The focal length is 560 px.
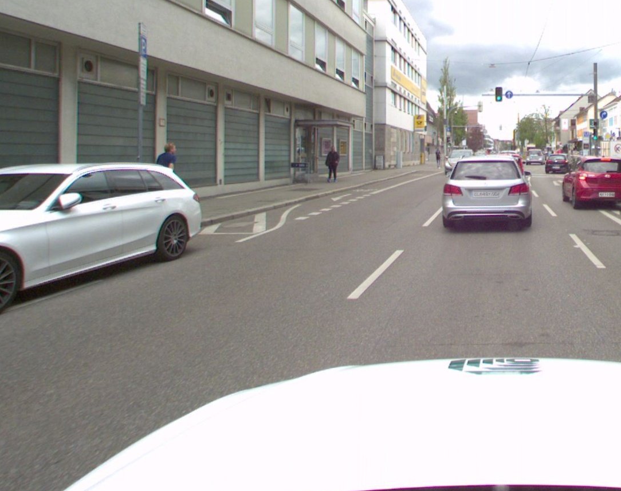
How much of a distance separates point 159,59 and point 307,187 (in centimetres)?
1026

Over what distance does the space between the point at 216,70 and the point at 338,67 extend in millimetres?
13728

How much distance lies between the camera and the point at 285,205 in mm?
17563

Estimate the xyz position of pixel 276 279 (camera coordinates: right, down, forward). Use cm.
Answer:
(-34, 39, 749)

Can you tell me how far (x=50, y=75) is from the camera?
13.6 meters

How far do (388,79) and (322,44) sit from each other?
48.3 feet

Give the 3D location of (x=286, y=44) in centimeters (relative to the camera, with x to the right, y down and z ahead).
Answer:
(-100, -813, 2347)

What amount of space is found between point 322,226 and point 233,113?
33.6ft

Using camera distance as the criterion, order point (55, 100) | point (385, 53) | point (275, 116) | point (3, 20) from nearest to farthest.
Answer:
point (3, 20)
point (55, 100)
point (275, 116)
point (385, 53)

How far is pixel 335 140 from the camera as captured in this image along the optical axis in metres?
33.1

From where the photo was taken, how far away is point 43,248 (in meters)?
7.29

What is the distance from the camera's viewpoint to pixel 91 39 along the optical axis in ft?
43.3

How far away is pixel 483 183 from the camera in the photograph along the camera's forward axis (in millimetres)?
9874

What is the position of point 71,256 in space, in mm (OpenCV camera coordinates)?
(-2552, 52, 7615)

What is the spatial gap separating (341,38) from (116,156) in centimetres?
1806

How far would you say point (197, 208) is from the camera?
997 centimetres

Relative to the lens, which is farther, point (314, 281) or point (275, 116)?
point (275, 116)

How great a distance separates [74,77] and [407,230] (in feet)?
27.4

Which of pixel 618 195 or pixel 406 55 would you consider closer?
pixel 618 195

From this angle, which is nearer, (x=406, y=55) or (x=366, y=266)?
(x=366, y=266)

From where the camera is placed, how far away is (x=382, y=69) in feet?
137

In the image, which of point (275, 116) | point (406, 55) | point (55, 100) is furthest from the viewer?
point (406, 55)

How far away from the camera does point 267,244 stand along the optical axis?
10.4 metres
